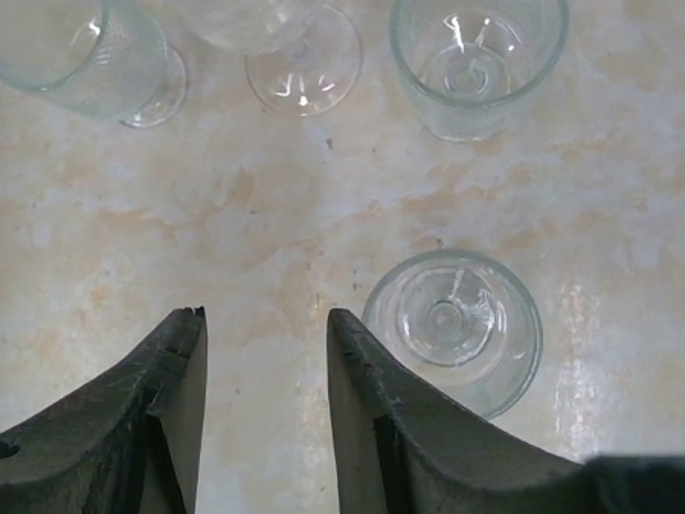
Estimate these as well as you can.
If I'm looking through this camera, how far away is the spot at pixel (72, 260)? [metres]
~0.399 m.
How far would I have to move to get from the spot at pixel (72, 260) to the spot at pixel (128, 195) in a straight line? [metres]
~0.055 m.
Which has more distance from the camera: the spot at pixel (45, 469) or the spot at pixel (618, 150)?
The spot at pixel (618, 150).
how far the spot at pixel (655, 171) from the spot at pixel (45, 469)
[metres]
~0.357 m.
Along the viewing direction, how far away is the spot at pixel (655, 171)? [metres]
~0.357 m.
